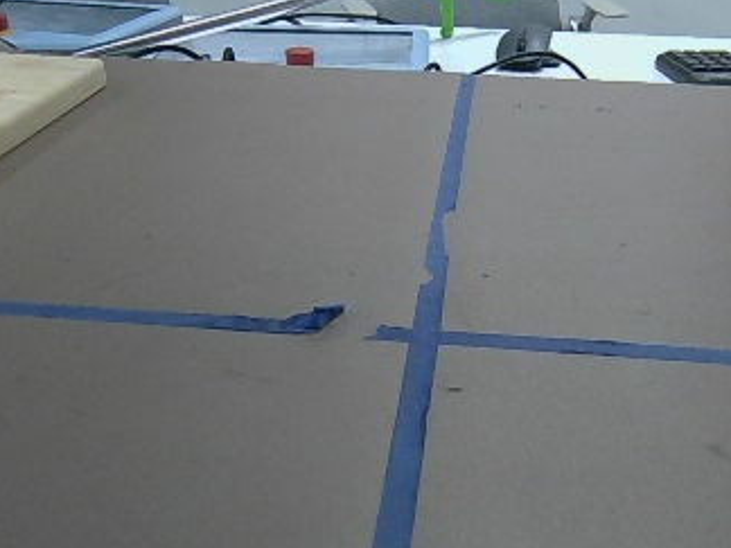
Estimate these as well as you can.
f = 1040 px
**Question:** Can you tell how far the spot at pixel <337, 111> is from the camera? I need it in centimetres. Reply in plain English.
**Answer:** The spot at pixel <337, 111> is at a depth of 65.4cm.

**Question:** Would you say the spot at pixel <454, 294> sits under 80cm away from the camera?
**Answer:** yep

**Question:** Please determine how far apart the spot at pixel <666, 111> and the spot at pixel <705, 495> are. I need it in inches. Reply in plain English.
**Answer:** The actual distance between the spot at pixel <666, 111> and the spot at pixel <705, 495> is close to 16.6in.

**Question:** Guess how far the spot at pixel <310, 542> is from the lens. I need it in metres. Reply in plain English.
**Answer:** The camera is separated from the spot at pixel <310, 542> by 0.273m.

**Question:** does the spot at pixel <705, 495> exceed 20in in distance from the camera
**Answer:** nope

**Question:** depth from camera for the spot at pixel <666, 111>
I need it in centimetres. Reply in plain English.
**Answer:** Looking through the camera, the spot at pixel <666, 111> is about 67.1cm away.

